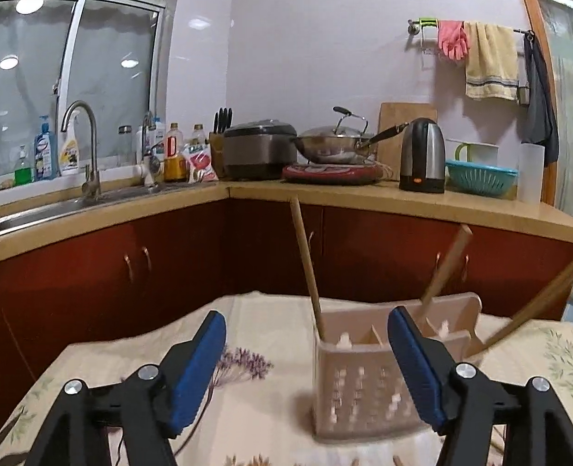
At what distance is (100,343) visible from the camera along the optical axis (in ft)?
1.326

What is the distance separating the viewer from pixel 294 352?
41.6cm

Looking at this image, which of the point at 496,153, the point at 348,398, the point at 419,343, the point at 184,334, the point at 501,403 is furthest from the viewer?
the point at 496,153

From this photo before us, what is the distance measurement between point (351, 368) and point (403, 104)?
3.850 ft

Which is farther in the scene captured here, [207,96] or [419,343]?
[207,96]

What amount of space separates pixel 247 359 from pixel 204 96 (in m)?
1.486

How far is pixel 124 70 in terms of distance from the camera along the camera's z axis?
45.86 inches

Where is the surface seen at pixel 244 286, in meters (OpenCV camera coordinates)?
(-0.159, 0.199, 1.037)

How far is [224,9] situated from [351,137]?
138.6cm

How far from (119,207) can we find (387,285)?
0.725 meters

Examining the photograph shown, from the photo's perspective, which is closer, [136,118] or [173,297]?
[173,297]

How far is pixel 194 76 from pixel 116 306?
129.7 centimetres

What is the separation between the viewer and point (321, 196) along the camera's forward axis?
30.26 inches

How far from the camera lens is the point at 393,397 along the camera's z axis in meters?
0.218

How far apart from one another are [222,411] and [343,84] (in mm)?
1344

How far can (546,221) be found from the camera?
44.8 centimetres

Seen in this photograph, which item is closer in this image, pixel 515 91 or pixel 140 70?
pixel 515 91

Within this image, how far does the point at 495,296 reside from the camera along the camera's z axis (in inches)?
22.13

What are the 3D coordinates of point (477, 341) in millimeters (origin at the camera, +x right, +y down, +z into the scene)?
(202, 116, 236)

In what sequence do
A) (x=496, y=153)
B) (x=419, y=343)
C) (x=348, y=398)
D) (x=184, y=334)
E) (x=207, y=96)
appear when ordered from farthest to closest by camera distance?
1. (x=207, y=96)
2. (x=496, y=153)
3. (x=184, y=334)
4. (x=348, y=398)
5. (x=419, y=343)

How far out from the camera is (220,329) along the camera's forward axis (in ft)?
0.373

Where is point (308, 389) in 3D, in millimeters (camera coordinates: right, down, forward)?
(27, 204, 329)

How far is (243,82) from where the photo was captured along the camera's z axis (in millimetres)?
1501
